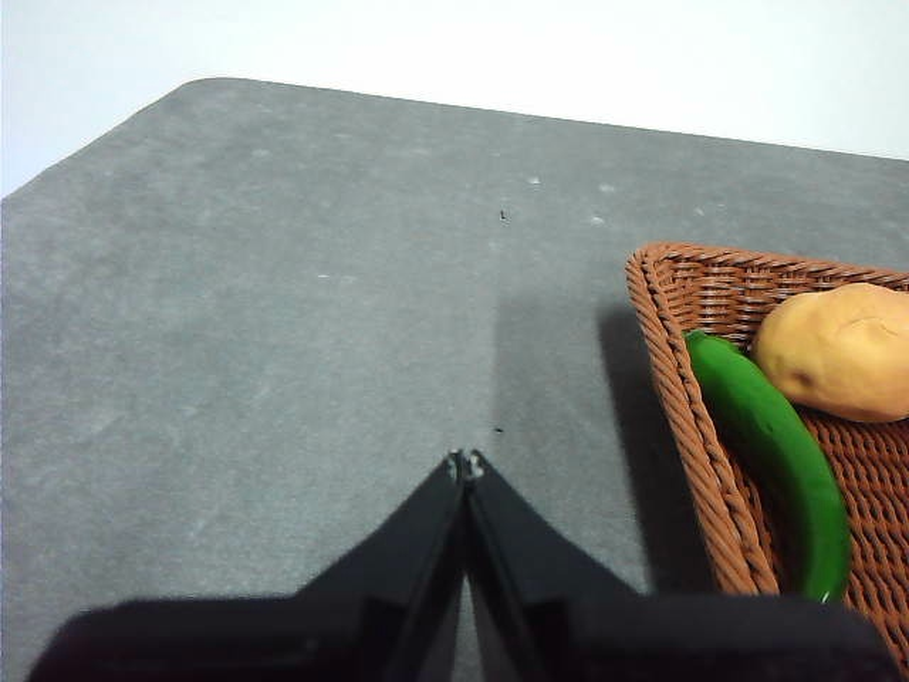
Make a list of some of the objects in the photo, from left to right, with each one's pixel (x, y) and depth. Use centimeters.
1. brown wicker basket: [675, 289]; 34.6 cm
2. green cucumber: [750, 415]; 28.1 cm
3. yellow potato: [842, 351]; 28.9 cm

